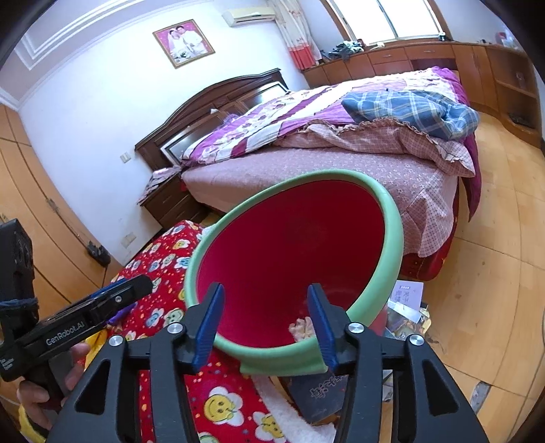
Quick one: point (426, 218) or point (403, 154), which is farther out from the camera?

point (403, 154)

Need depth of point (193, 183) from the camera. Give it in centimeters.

149.7 cm

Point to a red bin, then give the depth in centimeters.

(388, 235), 14.2 cm

